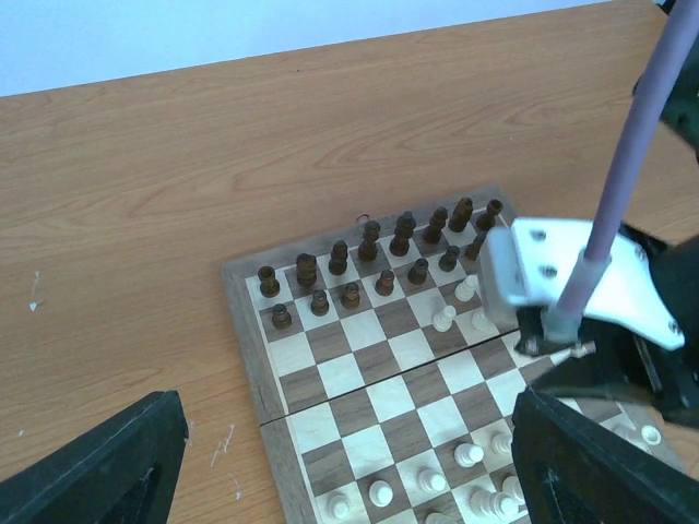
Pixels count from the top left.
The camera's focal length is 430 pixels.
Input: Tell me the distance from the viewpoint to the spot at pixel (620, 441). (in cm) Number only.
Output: 6.8
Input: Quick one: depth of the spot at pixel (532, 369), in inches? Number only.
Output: 13.6
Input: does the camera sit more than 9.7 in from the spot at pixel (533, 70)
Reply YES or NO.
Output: YES
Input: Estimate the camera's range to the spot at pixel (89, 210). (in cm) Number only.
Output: 42.3
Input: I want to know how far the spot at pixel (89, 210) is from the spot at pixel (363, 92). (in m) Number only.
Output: 0.335
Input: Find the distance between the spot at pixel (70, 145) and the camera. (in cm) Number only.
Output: 46.0
